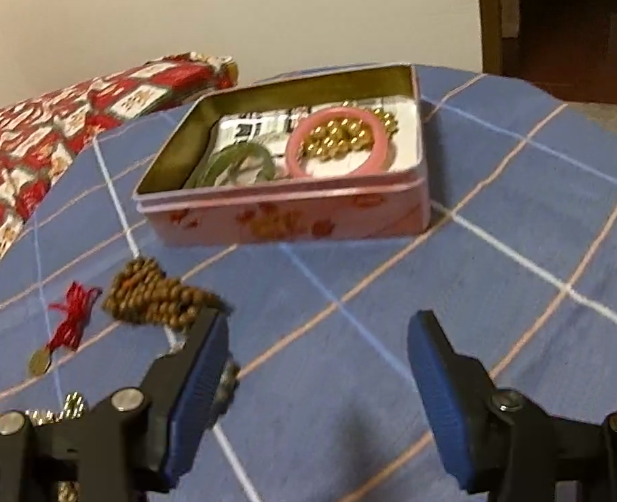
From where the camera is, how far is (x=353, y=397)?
188mm

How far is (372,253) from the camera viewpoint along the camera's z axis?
9.70 inches

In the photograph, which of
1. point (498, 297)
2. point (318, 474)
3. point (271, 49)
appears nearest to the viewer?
point (318, 474)

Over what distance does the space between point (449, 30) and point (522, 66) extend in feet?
1.755

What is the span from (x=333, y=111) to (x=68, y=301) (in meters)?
0.250

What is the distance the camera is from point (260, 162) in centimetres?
31.8

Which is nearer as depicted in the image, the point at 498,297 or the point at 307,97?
the point at 498,297

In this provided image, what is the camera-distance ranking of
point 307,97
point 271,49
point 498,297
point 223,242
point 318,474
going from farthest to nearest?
point 271,49 → point 307,97 → point 223,242 → point 498,297 → point 318,474

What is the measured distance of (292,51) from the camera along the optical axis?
1.442 m

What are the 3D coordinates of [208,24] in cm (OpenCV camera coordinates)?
(-40.0, -88.0, 142.7)

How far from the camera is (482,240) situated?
0.229m

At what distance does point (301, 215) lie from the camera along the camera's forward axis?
25.0cm

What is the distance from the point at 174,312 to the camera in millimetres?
230

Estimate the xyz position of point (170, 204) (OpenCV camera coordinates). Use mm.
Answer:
(-92, -30, 266)

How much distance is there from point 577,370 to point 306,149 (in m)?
0.245

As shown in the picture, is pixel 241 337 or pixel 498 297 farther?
pixel 241 337

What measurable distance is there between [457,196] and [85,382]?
27.0 centimetres

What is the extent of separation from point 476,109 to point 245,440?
0.963 feet

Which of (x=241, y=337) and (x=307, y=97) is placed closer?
(x=241, y=337)

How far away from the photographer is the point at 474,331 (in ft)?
0.634

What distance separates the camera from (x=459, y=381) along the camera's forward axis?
8.7 cm

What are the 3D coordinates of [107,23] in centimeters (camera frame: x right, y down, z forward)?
(-91.9, -100.7, 151.6)

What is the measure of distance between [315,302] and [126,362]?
123 mm
